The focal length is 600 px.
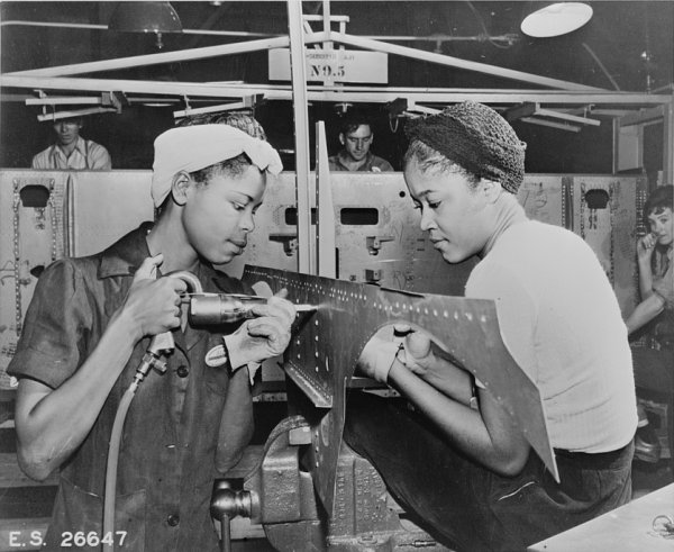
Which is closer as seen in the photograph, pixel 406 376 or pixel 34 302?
pixel 406 376

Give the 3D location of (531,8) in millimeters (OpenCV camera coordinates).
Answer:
(433, -594, 1335)

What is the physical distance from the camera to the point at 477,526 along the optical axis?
38.8 inches

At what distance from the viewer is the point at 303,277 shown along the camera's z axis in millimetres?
1138

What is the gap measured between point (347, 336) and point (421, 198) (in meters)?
0.29

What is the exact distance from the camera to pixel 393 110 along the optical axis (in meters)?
1.50

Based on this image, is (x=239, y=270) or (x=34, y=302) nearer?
(x=34, y=302)

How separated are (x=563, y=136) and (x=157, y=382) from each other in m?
0.96

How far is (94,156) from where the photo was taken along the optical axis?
177cm

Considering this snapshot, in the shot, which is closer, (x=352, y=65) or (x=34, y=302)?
(x=34, y=302)

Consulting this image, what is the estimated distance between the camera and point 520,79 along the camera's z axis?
137cm

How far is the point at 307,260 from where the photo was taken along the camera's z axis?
1261 mm

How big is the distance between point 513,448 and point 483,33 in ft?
3.21

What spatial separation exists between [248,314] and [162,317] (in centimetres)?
16

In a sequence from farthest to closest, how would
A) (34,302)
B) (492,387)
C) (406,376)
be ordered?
(34,302) > (406,376) > (492,387)

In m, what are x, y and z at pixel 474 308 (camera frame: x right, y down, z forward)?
(0.16, 0.04, 0.72)

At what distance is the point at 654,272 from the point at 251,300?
82cm

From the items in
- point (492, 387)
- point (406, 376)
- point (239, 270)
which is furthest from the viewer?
point (239, 270)

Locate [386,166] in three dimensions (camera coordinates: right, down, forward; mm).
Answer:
(131, -287, 1580)

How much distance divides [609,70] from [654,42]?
112mm

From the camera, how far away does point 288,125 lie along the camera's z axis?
1.46m

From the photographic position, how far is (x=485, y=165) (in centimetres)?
101

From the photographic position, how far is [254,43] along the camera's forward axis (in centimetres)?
146
